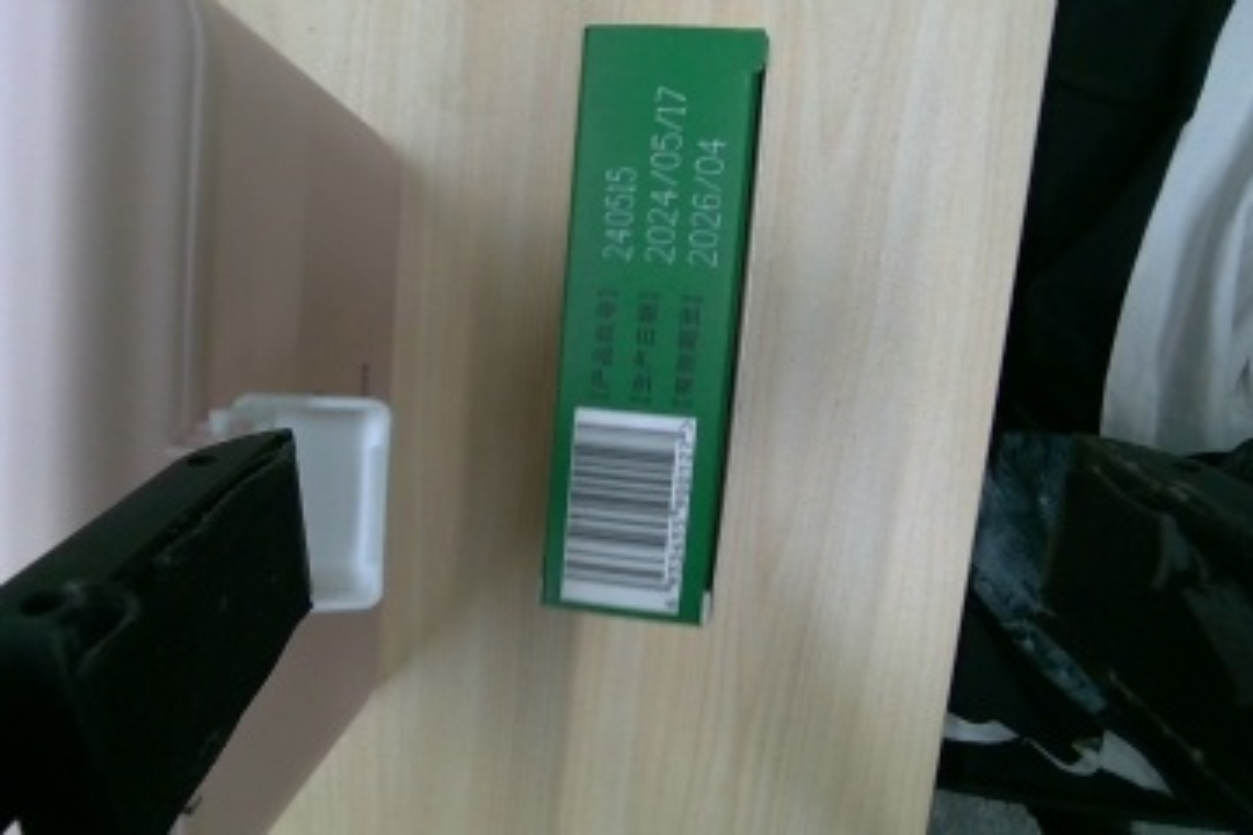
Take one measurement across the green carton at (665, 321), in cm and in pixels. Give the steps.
Real size ≈ 2.7 cm
Opposite edges: (566, 313), (740, 328)
Size in the image = sqrt((740 - 566)^2 + (328 - 313)^2) = 175 px
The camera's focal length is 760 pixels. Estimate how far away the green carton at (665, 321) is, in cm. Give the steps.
Depth = focal length * real size / size in the image = 760 * 2.7 / 175 = 11.7 cm
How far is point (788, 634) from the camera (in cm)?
26.6
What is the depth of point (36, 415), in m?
0.122
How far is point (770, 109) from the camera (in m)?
0.249
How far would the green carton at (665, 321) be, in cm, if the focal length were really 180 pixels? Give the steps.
Depth = focal length * real size / size in the image = 180 * 2.7 / 175 = 2.8 cm
